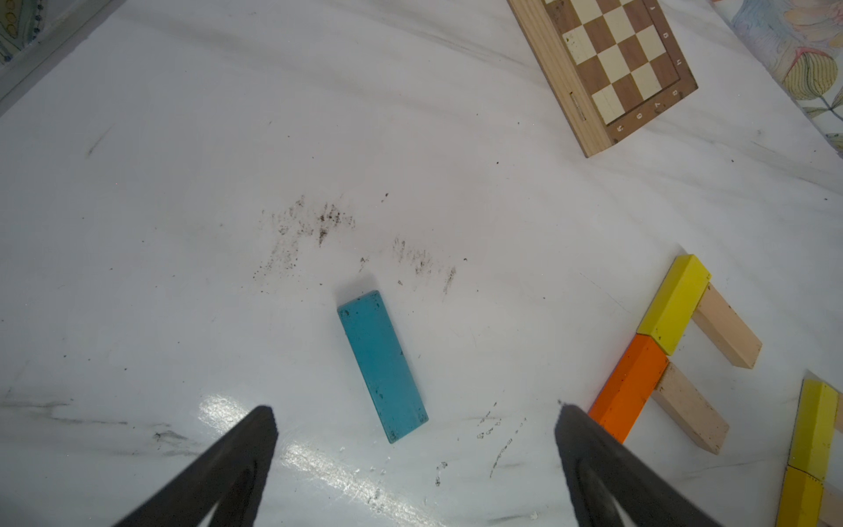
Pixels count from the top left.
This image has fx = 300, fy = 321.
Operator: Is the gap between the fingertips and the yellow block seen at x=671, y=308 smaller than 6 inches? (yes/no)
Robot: No
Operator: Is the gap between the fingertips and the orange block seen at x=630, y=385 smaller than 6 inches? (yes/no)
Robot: No
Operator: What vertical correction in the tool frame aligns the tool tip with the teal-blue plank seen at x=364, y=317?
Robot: Down: 1.3 inches
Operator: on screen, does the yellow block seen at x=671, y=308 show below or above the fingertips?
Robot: Above
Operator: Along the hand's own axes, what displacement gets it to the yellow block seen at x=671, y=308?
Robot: Right: 8.9 inches / down: 2.7 inches / forward: 6.0 inches
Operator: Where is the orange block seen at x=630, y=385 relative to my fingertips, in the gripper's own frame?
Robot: Right: 6.9 inches / down: 4.4 inches / forward: 4.4 inches
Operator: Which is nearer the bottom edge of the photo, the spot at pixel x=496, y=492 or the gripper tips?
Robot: The spot at pixel x=496, y=492
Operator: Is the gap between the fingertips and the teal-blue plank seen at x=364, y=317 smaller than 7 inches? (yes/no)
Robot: Yes
